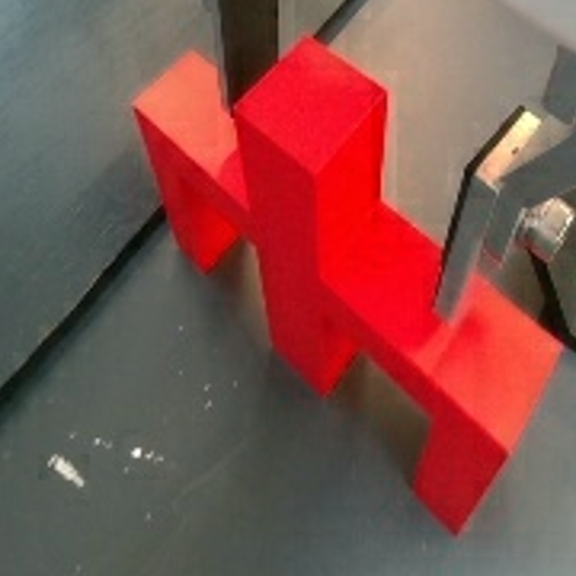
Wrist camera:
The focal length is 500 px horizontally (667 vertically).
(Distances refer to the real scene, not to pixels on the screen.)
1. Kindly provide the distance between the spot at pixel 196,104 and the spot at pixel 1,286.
Best guess: 4.0 inches.
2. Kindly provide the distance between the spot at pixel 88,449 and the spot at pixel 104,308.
Best guess: 2.0 inches.
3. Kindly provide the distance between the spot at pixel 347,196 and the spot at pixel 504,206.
Best guess: 1.8 inches.
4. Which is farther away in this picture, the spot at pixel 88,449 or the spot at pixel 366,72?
the spot at pixel 366,72
